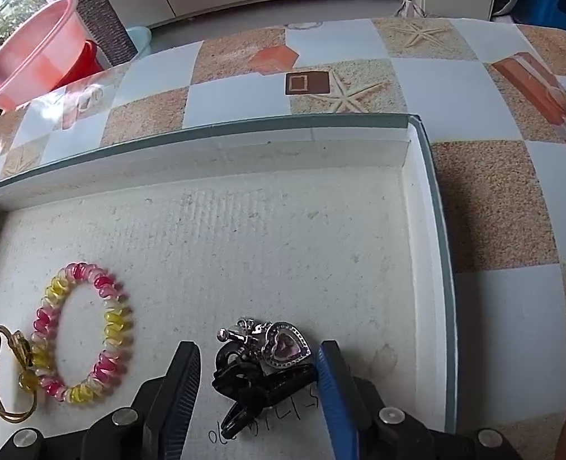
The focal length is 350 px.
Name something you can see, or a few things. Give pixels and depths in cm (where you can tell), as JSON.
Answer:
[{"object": "cord bracelet", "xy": [10, 380]}, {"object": "spiral bracelet", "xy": [83, 331]}, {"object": "silver heart pendant", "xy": [284, 344], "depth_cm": 12.8}, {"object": "black hair clip", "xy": [259, 386], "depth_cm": 11.3}, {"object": "tray", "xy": [439, 218], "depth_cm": 11.1}]

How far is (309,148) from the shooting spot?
148 millimetres

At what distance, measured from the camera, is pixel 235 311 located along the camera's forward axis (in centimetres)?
13.9

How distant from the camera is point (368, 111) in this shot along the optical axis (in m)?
0.173

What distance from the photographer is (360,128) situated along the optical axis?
13.4cm

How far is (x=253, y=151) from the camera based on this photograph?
151mm

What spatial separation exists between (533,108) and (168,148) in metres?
0.205

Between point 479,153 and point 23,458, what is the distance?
0.681 ft

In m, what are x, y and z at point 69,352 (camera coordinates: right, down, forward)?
(-0.110, 0.061, 0.144)

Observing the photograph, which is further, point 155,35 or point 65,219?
point 155,35

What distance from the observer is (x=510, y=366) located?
0.370ft

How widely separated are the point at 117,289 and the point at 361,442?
13.3cm

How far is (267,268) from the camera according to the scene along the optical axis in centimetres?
14.5

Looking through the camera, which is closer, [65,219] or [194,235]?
[194,235]

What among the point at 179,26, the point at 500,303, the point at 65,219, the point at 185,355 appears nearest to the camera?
the point at 185,355

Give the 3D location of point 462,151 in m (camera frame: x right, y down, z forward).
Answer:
(0.090, -0.041, 0.153)

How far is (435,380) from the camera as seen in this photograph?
4.01 inches

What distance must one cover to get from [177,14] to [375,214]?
1.344 metres
